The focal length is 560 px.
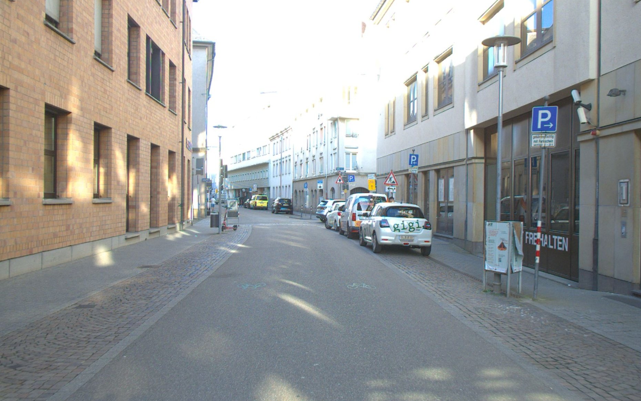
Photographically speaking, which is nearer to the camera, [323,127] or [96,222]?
[96,222]

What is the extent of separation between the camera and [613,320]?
303 inches

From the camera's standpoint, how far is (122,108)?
57.8 ft

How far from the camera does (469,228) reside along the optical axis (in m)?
19.5

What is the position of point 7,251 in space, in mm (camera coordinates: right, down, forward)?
(-5954, 928, 10642)

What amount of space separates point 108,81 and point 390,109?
18077mm

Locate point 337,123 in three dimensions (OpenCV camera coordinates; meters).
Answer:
(1.45, -6.10, 46.28)

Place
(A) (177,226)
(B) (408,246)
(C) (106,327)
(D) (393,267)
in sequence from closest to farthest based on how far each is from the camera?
(C) (106,327) → (D) (393,267) → (B) (408,246) → (A) (177,226)

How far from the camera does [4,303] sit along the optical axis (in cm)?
851

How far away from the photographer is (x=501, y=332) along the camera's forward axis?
6.79 metres

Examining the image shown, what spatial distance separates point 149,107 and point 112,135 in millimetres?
4294

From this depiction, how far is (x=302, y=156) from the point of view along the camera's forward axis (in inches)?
2418

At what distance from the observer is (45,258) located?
40.1 feet

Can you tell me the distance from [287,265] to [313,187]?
4326 centimetres

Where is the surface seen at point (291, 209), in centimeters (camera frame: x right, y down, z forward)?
(-301, 90, 5838)

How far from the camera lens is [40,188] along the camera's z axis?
1202cm

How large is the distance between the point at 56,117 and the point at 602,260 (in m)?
12.6

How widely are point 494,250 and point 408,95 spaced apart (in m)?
18.8

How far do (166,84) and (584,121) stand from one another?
17578mm

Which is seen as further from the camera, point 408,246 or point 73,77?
point 408,246

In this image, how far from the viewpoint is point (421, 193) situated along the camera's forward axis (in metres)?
25.3

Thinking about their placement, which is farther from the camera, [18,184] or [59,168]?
[59,168]

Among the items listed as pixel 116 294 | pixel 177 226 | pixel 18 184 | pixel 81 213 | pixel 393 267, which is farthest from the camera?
pixel 177 226
